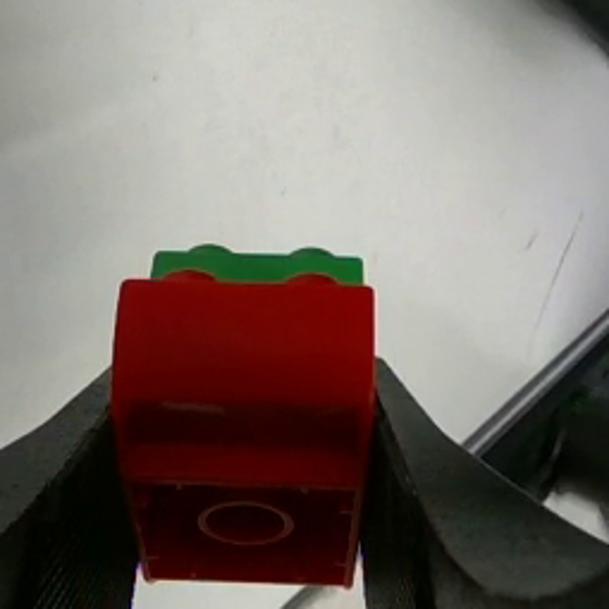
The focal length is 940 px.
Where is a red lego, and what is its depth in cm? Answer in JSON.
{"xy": [240, 383], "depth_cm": 10.9}
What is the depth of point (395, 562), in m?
0.092
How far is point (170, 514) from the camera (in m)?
0.125
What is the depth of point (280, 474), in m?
0.115
